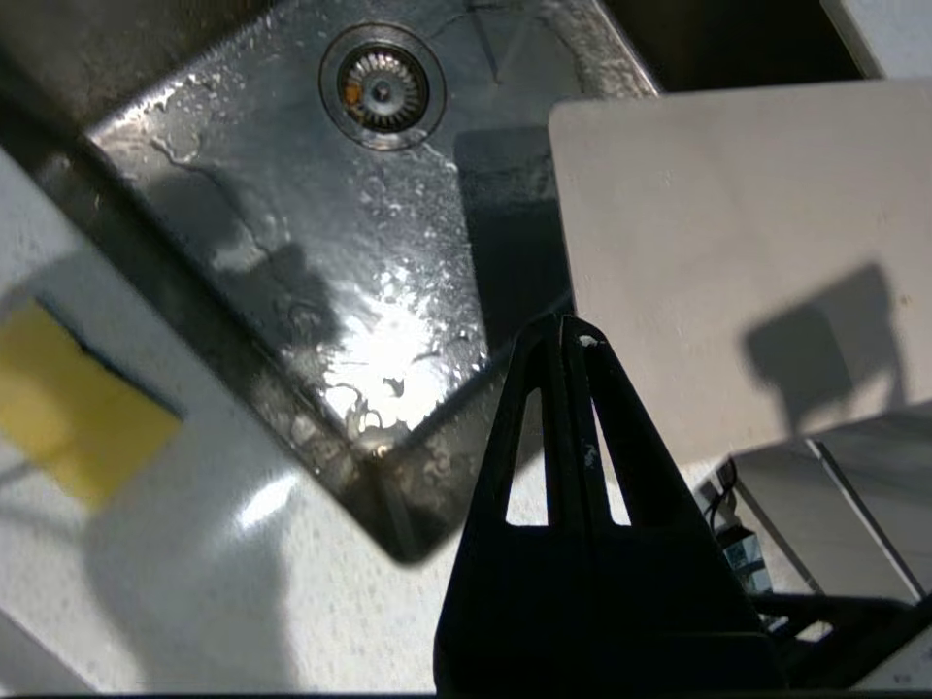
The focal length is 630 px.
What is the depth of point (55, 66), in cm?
43.1
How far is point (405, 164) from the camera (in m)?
0.601
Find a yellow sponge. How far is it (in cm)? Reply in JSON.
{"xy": [53, 403], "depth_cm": 30.7}
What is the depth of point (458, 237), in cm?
62.0
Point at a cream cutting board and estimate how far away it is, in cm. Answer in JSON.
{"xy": [761, 253], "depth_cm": 45.9}
